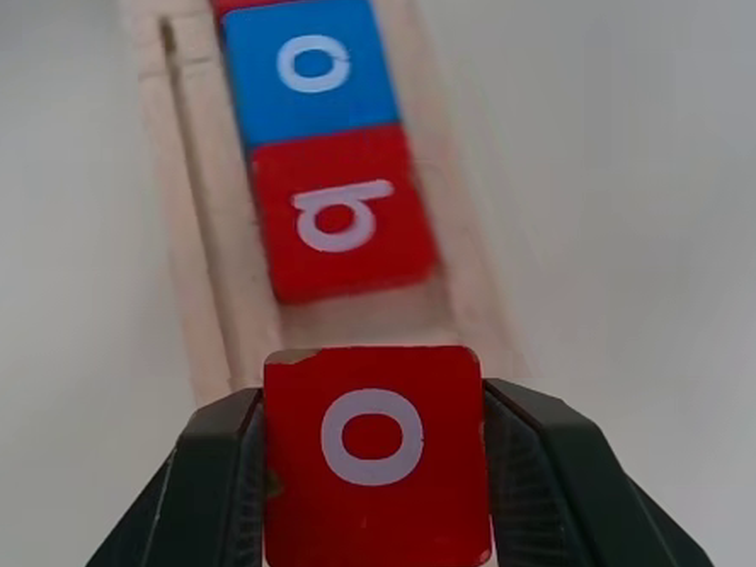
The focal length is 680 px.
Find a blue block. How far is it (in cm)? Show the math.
Position in the image: (305, 60)
Edges: (231, 81), (382, 54)
Size in pixels = √((382 − 231)² + (81 − 54)²) = 153 px
True size ≈ 2.9 cm
Distance = focal length × true size / size in pixels = 680 × 2.9 / 153 = 12.9 cm
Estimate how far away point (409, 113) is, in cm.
13.1
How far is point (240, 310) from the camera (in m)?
0.122
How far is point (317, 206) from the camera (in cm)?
11.9
